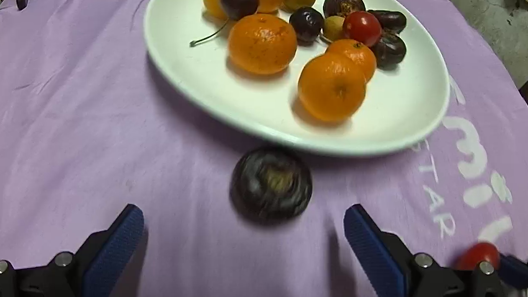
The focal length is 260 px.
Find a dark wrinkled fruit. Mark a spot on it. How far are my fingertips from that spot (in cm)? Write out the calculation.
Where the fingertips would meet: pixel (242, 200), depth ~ 13.1 cm
Dark wrinkled fruit: pixel (271, 182), depth ~ 12.1 cm
Forward = object depth - fingertip depth = 12.1 - 13.1 = -1.0 cm
Right of the fingertips ~ 1.4 cm
Down from the fingertips ~ -1.2 cm
Straight-line distance = sqrt(forward**2 + right**2 + down**2) = sqrt((-1.0)**2 + 1.4**2 + (-1.2)**2) = 2.1 cm
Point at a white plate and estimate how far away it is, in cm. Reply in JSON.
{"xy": [406, 101], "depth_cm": 17.1}
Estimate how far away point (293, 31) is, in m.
0.159
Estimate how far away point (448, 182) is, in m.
0.145
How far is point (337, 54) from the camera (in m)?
0.137
